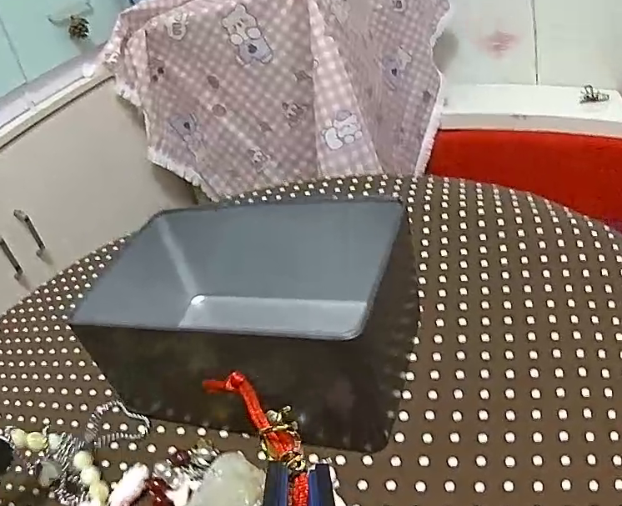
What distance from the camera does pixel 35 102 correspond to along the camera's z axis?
0.963m

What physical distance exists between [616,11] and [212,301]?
155.2cm

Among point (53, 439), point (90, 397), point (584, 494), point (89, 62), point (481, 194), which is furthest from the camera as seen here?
point (89, 62)

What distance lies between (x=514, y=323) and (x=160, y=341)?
0.173m

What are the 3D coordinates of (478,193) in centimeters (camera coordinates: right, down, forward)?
(11.9, -4.5, 35.7)

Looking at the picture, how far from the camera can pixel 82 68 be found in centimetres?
106.3

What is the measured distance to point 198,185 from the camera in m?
1.240

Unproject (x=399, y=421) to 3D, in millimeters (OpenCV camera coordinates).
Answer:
(40, 73, 215)

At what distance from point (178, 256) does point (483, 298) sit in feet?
0.573

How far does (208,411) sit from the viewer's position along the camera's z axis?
22.5 cm

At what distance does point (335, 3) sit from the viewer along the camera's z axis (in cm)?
95.0

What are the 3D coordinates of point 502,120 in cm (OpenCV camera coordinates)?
(51.4, -37.6, 130.7)

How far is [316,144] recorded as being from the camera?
986 mm

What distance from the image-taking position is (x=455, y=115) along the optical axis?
1.355 metres

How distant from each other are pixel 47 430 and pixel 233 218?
0.162 meters

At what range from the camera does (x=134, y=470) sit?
0.212 metres

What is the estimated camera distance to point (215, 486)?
19.3 cm

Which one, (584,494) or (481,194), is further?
(481,194)

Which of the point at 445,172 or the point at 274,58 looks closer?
the point at 274,58

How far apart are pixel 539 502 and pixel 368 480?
0.231 feet

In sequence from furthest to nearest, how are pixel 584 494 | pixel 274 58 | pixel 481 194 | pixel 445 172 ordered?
1. pixel 445 172
2. pixel 274 58
3. pixel 481 194
4. pixel 584 494

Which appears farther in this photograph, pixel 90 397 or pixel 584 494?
pixel 90 397

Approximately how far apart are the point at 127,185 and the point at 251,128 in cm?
30.1
